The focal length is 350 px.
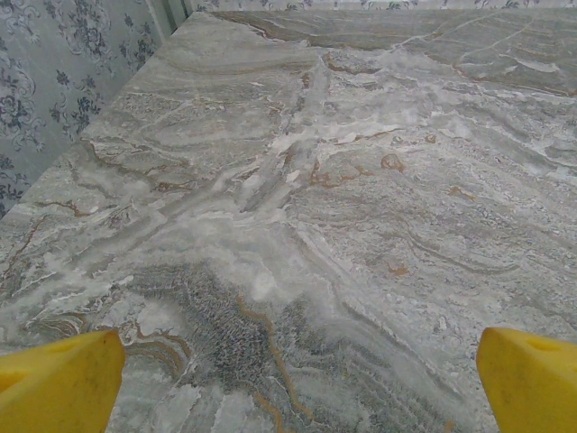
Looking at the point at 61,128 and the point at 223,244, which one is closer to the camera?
the point at 223,244

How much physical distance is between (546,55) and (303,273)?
265 millimetres

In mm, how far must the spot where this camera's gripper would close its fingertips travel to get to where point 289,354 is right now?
60

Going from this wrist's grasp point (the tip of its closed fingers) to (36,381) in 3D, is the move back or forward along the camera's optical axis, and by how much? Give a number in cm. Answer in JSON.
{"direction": "back", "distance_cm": 2.5}

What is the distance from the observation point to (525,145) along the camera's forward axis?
8.33 inches

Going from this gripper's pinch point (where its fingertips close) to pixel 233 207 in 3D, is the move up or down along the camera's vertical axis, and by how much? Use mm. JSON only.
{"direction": "up", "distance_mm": 40}

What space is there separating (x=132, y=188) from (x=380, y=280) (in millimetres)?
160

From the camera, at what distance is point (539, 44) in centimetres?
28.2

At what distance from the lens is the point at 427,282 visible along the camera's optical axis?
6.40 inches

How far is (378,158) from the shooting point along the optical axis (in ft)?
0.716

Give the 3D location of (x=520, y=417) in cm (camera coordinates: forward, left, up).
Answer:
(7.5, -5.0, -4.3)

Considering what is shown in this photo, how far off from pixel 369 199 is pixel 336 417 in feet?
0.362

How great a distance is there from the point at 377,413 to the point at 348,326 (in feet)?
0.115

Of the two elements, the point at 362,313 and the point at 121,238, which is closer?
the point at 362,313

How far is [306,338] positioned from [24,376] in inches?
4.07

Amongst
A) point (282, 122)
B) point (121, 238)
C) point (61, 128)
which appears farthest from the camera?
point (61, 128)

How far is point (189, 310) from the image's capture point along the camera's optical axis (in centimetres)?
16.5

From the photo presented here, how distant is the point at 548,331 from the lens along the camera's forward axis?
14.4 centimetres

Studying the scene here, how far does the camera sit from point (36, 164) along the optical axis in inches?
11.14

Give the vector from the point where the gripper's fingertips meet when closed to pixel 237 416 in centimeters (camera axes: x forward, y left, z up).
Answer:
(4.2, 2.1, -4.2)

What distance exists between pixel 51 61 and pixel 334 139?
0.251m

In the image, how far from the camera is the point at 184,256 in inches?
7.28

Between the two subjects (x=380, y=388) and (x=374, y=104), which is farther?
(x=374, y=104)

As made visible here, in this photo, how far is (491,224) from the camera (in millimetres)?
179

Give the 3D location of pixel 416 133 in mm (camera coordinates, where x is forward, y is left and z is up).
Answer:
(229, -85, 54)

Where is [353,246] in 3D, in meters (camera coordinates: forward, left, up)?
(0.179, -0.034, -0.015)

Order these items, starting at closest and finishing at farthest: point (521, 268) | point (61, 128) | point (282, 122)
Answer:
point (521, 268) → point (282, 122) → point (61, 128)
